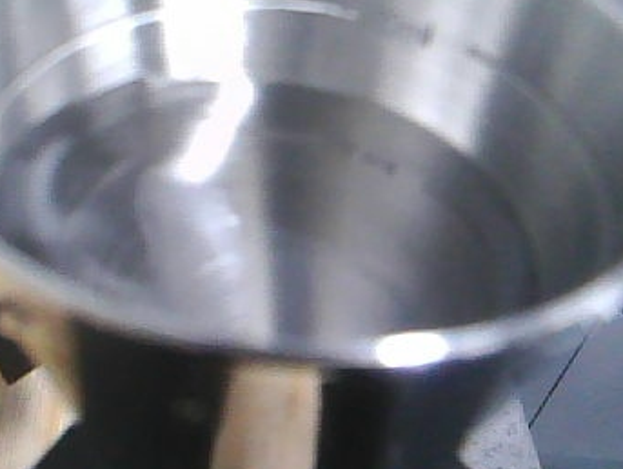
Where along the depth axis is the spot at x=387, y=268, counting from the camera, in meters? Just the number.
0.115
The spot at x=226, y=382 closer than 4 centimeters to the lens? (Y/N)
N
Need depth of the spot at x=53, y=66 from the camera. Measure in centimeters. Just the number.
9.4
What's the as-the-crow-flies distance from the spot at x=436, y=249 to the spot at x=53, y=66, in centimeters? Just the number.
5.1
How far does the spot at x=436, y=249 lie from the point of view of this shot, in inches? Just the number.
4.4
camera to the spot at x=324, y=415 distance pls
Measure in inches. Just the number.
2.3
